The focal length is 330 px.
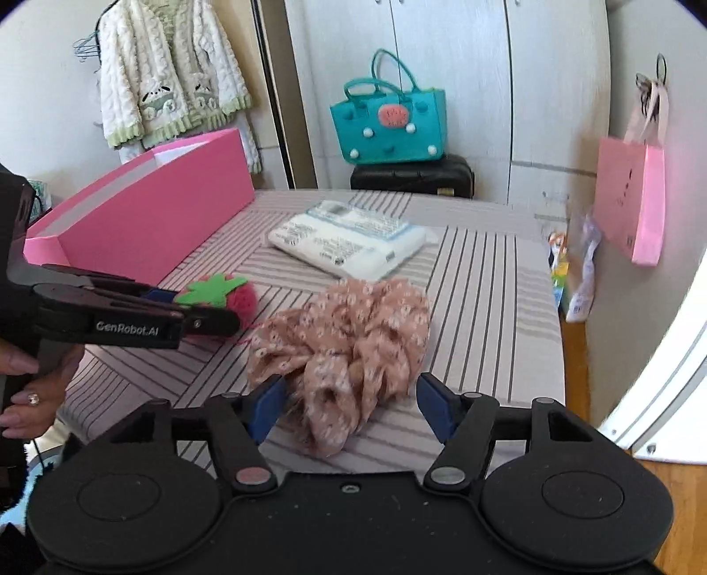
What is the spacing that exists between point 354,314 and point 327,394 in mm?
43

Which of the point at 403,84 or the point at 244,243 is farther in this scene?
the point at 403,84

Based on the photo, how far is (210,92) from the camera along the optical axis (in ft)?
3.013

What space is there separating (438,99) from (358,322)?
838 millimetres

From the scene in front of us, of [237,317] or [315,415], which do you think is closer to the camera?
[315,415]

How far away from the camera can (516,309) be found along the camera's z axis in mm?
210

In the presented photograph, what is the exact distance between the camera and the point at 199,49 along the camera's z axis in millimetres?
800

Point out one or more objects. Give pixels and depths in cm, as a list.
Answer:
- fluffy cardigan [163,67]: 71.2 cm

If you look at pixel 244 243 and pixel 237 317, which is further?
pixel 244 243

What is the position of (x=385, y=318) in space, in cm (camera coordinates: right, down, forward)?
(1.6, 0.5, 15.3)

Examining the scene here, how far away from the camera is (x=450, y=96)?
813 millimetres

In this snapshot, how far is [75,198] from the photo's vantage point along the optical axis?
1.031 feet

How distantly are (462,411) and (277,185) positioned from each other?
138.8 cm

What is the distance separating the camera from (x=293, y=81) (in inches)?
39.69

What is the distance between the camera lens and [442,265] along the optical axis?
0.848 feet

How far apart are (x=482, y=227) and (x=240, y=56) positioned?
1.214 metres

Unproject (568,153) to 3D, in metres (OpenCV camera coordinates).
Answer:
(0.687, -0.488, 0.789)

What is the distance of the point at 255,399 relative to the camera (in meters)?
0.102
